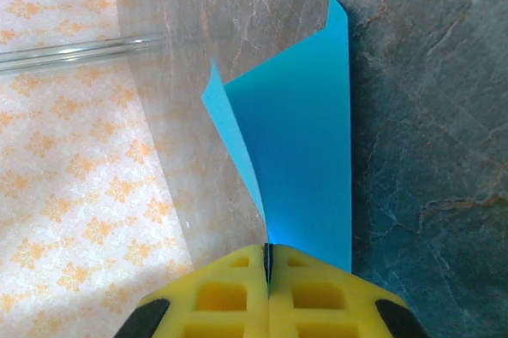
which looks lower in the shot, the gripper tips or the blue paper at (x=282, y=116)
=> The gripper tips are lower in the shot.
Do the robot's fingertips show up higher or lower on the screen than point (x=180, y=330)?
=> In the shot, the robot's fingertips appear higher than point (x=180, y=330).
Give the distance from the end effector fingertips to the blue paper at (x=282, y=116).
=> About 1.8 inches from the blue paper at (x=282, y=116).
